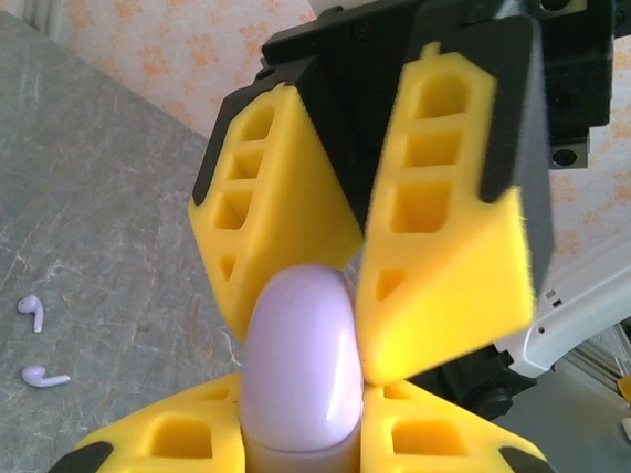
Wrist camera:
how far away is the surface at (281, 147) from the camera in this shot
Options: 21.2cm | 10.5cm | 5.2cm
10.5cm
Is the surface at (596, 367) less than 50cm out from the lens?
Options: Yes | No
No
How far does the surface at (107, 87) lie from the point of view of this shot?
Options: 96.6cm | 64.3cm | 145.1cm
64.3cm
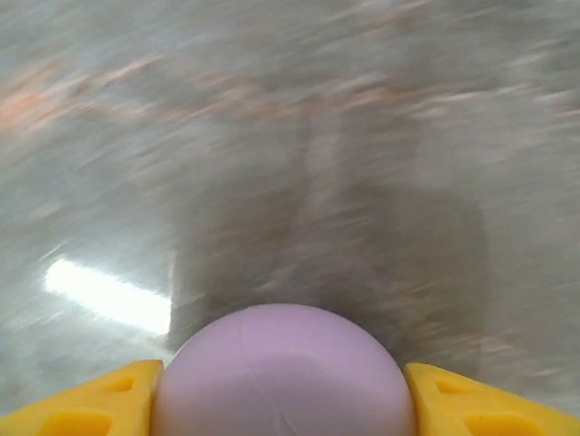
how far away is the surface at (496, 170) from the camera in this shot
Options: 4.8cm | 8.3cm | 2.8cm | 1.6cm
8.3cm
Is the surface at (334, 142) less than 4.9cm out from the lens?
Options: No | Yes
No
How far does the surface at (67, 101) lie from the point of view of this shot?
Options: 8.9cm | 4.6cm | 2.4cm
8.9cm
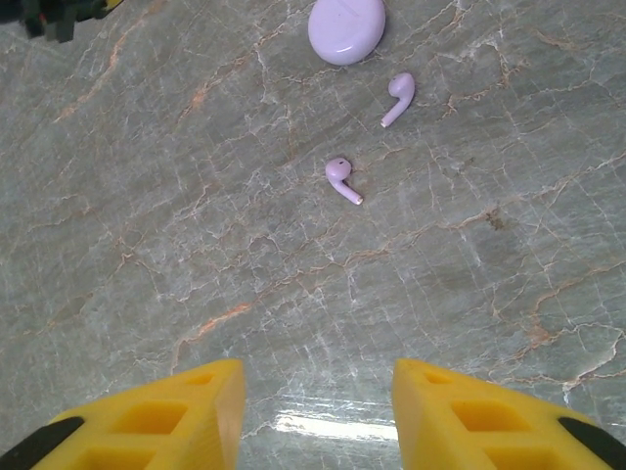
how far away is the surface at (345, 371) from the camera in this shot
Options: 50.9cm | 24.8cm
24.8cm
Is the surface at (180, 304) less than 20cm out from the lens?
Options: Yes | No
No
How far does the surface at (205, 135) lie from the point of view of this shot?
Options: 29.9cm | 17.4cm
29.9cm
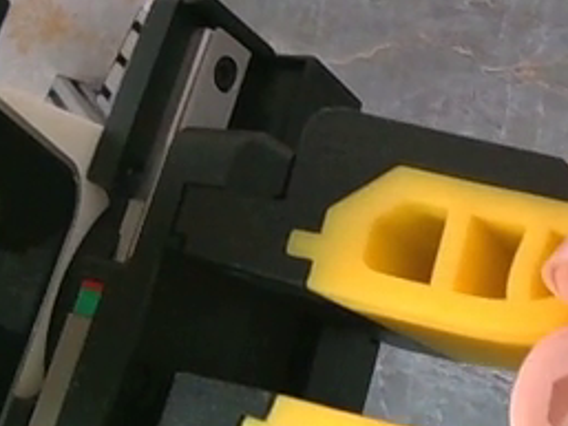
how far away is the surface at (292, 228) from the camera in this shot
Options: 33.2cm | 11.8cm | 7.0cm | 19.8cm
11.8cm
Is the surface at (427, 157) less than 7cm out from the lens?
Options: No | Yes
No
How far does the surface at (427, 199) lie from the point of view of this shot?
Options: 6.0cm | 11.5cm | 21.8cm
11.5cm
